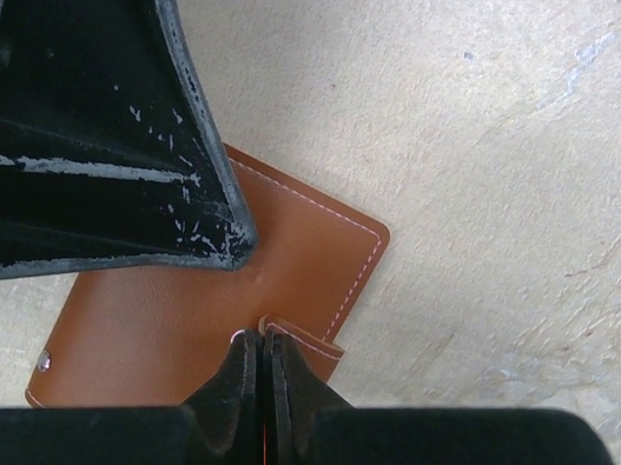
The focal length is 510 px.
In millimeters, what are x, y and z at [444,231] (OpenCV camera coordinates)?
(43, 0, 170)

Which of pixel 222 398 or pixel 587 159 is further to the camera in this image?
pixel 587 159

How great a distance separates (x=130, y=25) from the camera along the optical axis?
0.089 m

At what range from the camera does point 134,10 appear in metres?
0.087

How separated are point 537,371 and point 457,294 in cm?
4.1

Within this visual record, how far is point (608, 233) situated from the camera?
17.4 cm

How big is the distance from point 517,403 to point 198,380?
0.366 feet

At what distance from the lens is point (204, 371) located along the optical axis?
172 millimetres

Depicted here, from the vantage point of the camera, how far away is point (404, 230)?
0.169 m

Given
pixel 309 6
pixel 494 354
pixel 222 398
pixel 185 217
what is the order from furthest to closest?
1. pixel 494 354
2. pixel 309 6
3. pixel 185 217
4. pixel 222 398

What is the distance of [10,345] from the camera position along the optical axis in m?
0.167

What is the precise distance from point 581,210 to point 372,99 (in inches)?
3.04

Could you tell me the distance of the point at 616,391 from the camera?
0.605 feet

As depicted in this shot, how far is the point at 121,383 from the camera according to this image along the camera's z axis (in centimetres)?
17.1

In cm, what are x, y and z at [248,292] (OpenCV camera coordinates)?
(-2.1, 2.0, 16.7)

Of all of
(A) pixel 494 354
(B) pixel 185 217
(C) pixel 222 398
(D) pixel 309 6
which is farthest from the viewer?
(A) pixel 494 354

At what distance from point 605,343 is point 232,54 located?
0.157 m

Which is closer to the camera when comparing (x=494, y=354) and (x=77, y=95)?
(x=77, y=95)

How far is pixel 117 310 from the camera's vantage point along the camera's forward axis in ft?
0.545

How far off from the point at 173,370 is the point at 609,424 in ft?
0.507

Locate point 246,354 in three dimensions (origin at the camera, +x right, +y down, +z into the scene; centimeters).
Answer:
(-1.5, 2.8, 11.5)
